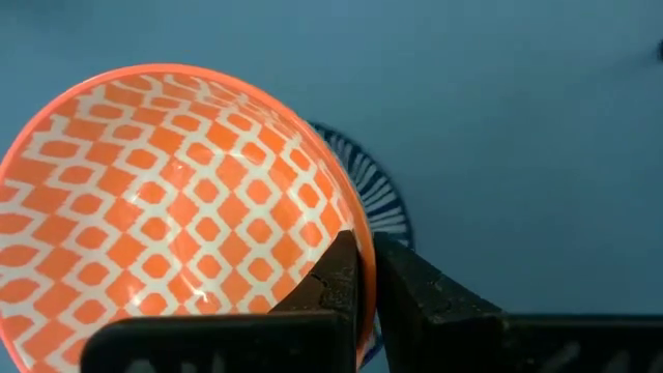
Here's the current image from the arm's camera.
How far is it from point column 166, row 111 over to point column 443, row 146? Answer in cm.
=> 15.2
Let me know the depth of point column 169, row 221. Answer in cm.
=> 14.2
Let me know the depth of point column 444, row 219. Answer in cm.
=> 19.7
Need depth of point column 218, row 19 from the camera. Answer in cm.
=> 23.2
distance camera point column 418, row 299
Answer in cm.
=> 6.3
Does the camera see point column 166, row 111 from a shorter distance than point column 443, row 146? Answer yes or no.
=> yes
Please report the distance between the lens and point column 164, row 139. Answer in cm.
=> 13.0
